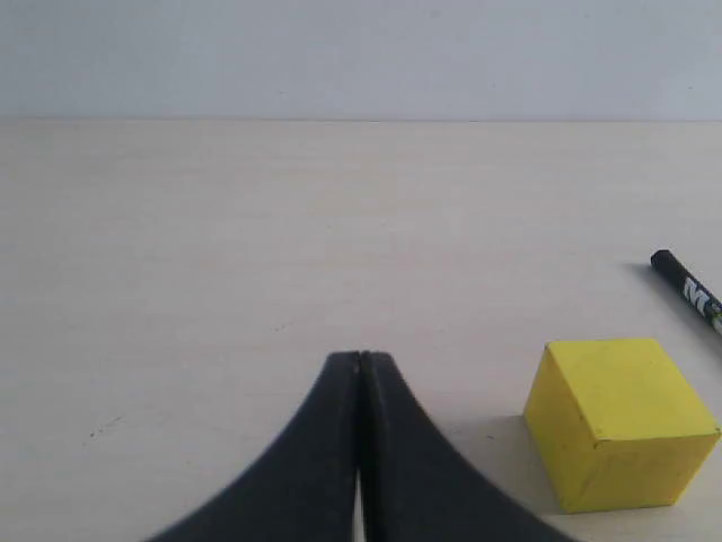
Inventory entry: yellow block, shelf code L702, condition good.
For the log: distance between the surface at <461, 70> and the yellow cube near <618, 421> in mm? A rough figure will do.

464 millimeters

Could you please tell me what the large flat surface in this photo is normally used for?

It is normally used for setting things down on and working at.

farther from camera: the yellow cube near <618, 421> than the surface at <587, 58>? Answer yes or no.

no

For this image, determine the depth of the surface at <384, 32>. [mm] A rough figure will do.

594 millimeters

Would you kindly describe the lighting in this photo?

Soft, even and slightly dim.

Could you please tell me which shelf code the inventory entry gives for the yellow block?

The inventory entry gives the shelf code L702.

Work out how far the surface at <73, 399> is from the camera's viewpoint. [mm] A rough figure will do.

331 millimeters

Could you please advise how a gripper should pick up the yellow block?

Please line the fingers up with two opposite sides of the block and close them gently before lifting.

